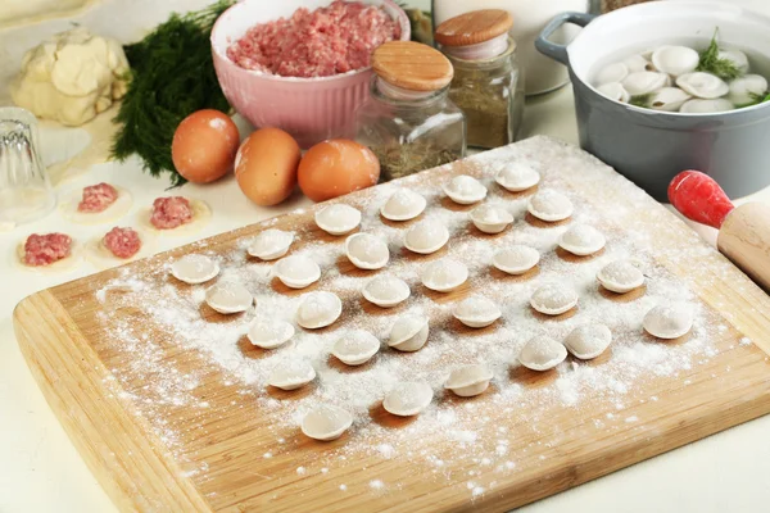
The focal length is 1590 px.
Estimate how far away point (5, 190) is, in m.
1.12
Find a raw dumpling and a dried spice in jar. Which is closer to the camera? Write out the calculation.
Raw dumpling: at (408, 398), depth ≈ 91.2 cm
Dried spice in jar: at (484, 75), depth ≈ 112.7 cm
Comparison: 91.2 < 112.7
Closer: raw dumpling
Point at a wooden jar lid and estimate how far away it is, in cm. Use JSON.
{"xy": [412, 66], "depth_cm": 107.6}
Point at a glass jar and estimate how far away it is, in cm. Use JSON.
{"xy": [411, 110], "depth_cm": 109.2}
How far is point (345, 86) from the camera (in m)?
1.12
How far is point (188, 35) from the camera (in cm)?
126.6
